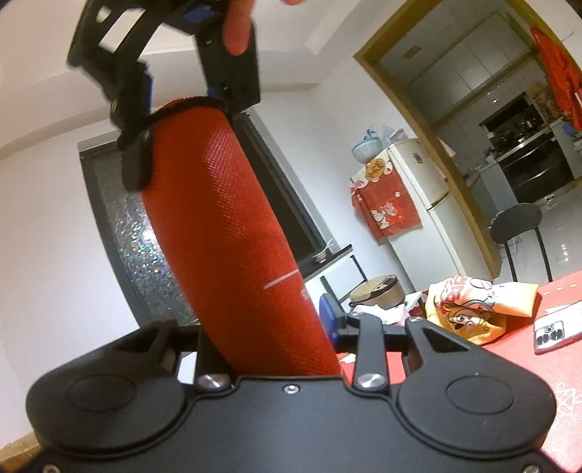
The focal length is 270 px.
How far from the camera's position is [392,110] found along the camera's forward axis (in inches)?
77.56

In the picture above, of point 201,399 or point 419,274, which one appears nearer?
point 201,399

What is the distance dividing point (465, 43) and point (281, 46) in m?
2.395

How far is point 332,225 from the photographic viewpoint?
1.990 meters

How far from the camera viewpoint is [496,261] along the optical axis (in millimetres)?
1821

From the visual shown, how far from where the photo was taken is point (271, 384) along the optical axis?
0.205ft

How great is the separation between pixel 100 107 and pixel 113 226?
81.9cm

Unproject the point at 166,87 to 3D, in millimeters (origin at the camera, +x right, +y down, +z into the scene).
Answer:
(-869, -1047, 1544)

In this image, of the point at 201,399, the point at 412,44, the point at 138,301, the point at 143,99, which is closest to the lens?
the point at 201,399

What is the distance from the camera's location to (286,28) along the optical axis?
159.8cm

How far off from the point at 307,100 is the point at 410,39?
53.27 inches

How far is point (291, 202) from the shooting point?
6.712 ft

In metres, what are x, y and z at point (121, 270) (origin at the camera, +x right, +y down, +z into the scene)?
(-0.933, 0.174, 1.291)

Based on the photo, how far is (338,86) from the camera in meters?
2.232

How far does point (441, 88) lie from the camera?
269.4 centimetres

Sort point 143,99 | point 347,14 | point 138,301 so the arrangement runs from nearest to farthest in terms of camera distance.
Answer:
point 143,99 < point 138,301 < point 347,14

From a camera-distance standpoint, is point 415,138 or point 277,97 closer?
point 415,138

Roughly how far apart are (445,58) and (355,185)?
7.826ft

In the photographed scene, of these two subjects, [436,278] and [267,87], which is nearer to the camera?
[436,278]

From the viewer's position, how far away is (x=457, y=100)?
260.8 cm

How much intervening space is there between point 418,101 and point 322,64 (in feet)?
5.410

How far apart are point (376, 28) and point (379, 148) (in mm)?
1187

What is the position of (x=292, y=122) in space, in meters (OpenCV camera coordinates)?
(0.013, -0.997, 2.203)
